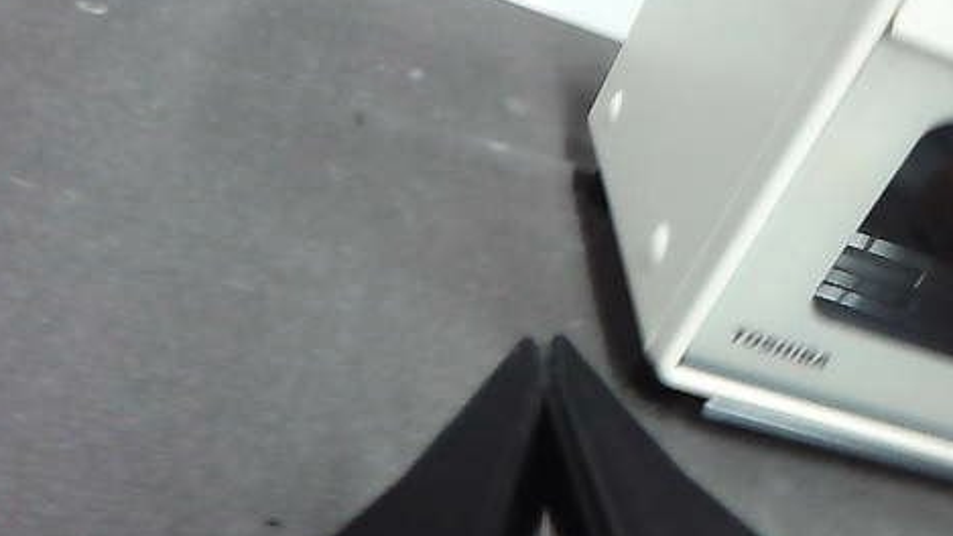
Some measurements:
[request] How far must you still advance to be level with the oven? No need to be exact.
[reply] About 183 mm.
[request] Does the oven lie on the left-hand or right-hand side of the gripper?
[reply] Right.
